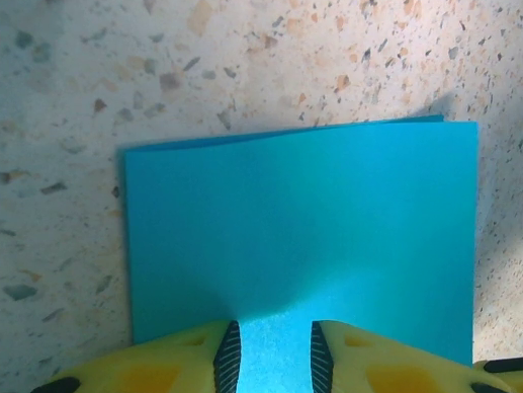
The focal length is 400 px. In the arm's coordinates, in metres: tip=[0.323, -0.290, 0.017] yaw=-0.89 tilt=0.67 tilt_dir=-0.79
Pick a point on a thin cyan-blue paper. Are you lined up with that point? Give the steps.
Thin cyan-blue paper: at (275, 233)
Where the gripper would land if lowered vertically: (262, 327)
Offset right in the picture ≈ 0.005 m
Offset up in the picture ≈ 0.025 m
Picture right, in the arm's axes = (cos(yaw), sin(yaw)) = (cos(-0.89), sin(-0.89)) = (0.629, -0.777)
Picture up, in the arm's axes = (-sin(yaw), cos(yaw)) = (0.777, 0.629)
Move = offset right × picture right + offset up × picture up = 0.005 × (0.629, -0.777) + 0.025 × (0.777, 0.629) = (0.023, 0.012) m
Target = tip + move = (0.323, -0.290) + (0.023, 0.012) = (0.346, -0.278) m
Length of the move = √(0.023² + 0.012²) = 0.026 m
Lined up (within 0.02 m)? 0.026 ≥ 0.02, so no
